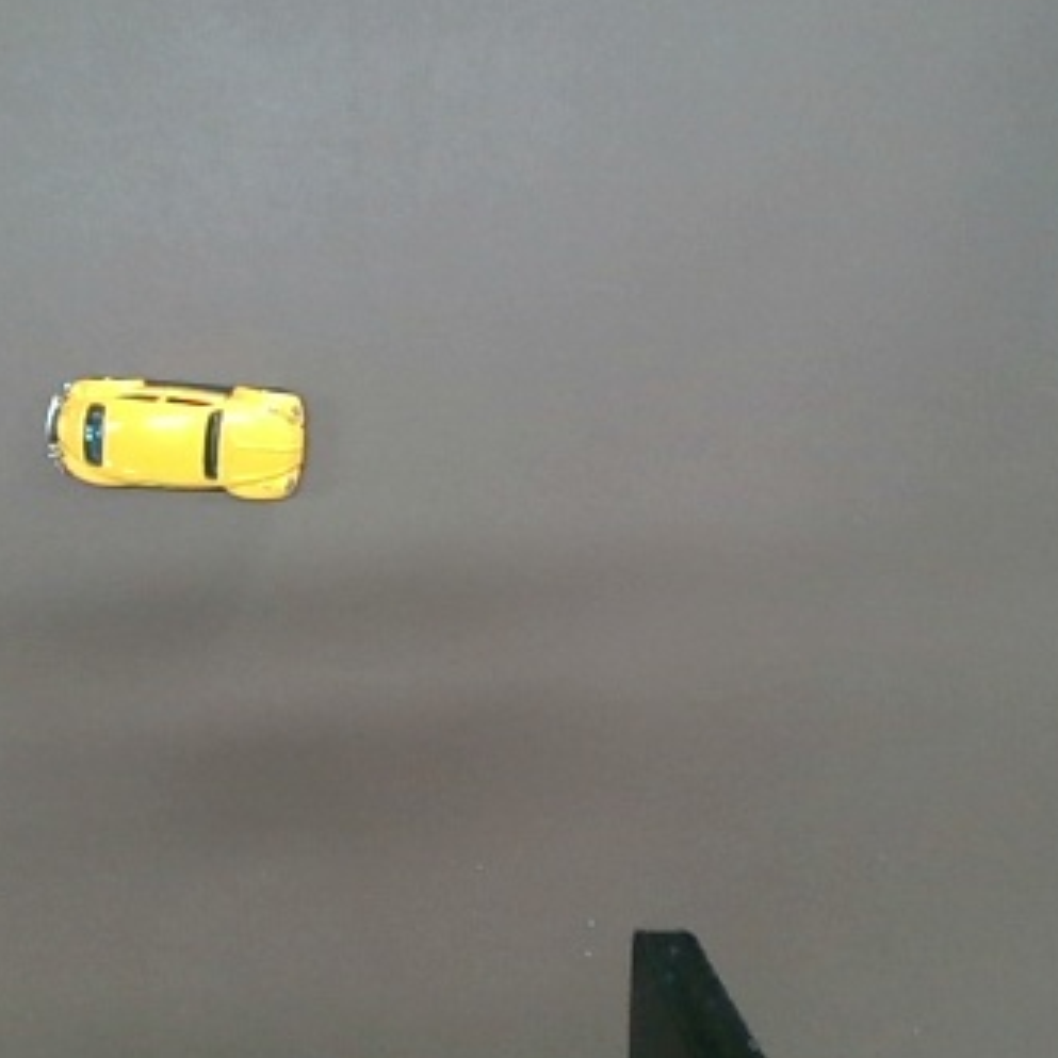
Q1. Looking at the picture, what's the actual width of the tiny yellow toy car?
A1. 4.4 cm.

Q2. What would the tiny yellow toy car measure tip to tip?
A2. 11.0 cm.

Q3. What depth does the camera see the tiny yellow toy car at?
A3. 51.5 cm.

